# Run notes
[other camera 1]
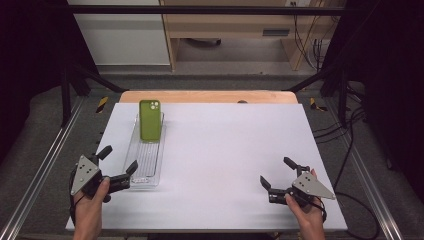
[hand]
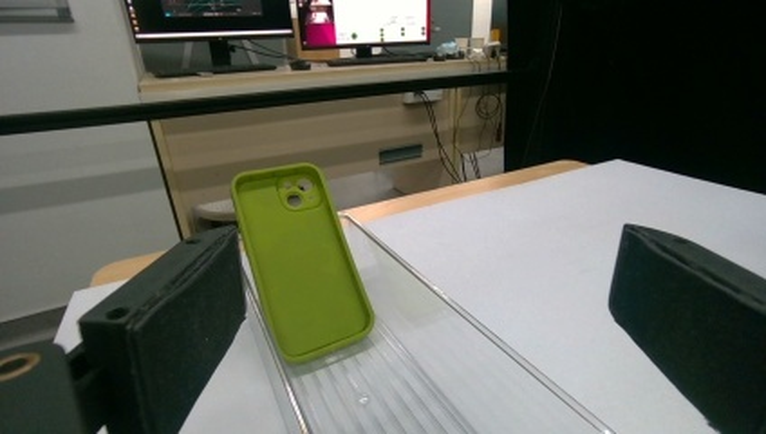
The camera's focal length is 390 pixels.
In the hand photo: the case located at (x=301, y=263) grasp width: 7.5 centimetres.
